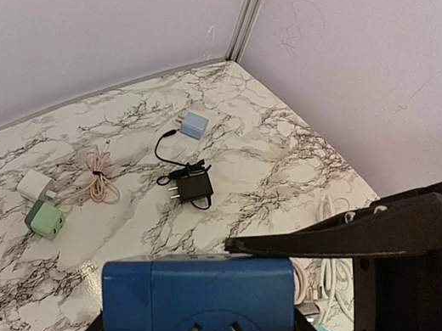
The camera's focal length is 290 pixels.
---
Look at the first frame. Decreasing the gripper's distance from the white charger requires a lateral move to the left.
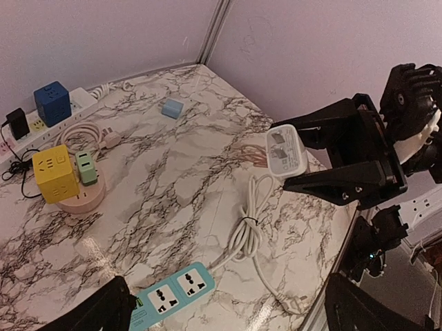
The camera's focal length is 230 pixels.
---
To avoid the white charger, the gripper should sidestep left.
